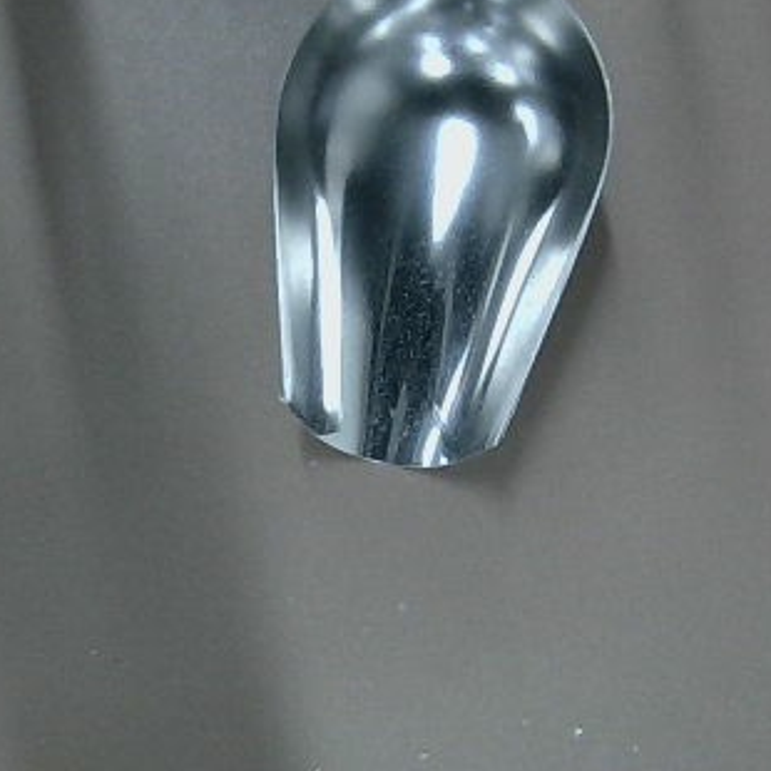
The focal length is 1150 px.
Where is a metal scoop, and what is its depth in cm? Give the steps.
Pixel: (443, 135)
Opposite edges: (277, 184), (600, 184)
Apparent size = 600 - 277 = 323 px
Real size ≈ 9.6 cm
Distance from the camera = focal length × real size / apparent size = 1150 × 9.6 / 323 = 34.2 cm
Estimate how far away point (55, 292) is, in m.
0.38
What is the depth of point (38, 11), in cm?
37.5
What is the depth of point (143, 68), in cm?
37.4
